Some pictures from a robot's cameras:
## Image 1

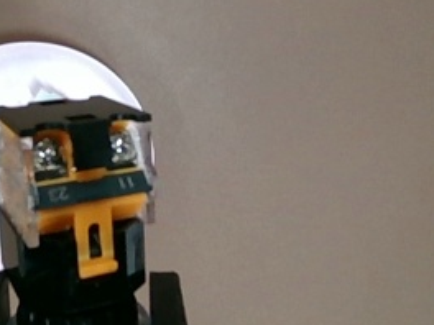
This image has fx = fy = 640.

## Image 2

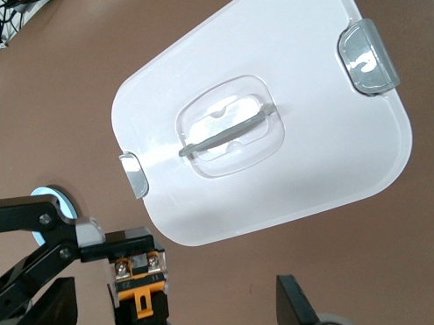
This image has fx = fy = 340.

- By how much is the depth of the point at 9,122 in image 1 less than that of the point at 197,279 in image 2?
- 513 mm
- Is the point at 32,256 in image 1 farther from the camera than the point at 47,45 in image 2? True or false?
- false
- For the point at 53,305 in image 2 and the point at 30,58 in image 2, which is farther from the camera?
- the point at 30,58 in image 2
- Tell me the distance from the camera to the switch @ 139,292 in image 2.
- about 234 mm
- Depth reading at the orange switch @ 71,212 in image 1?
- about 122 mm
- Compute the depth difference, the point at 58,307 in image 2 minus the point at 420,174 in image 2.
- about -313 mm
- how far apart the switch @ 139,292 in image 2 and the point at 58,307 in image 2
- about 112 mm
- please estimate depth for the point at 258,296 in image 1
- about 562 mm
